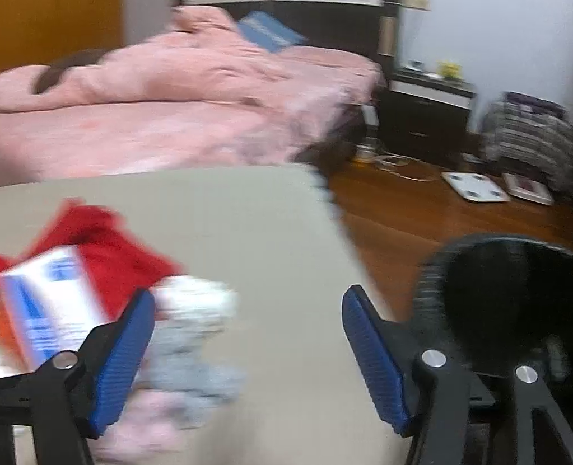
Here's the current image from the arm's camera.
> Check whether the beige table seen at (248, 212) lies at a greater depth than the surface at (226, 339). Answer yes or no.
Yes
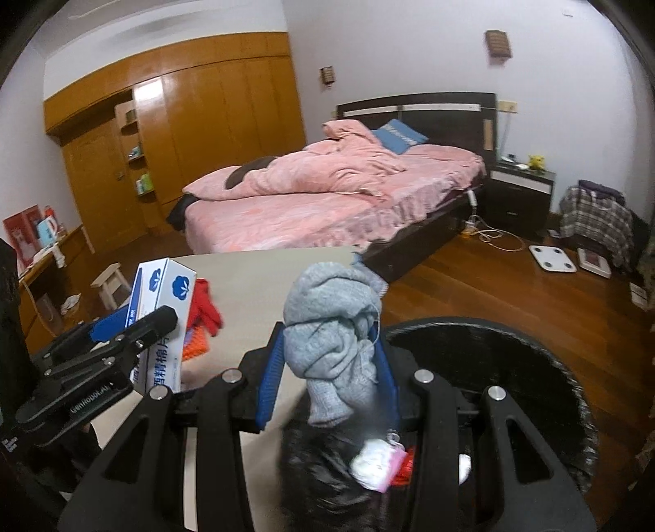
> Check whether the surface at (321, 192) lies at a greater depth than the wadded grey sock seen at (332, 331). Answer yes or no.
Yes
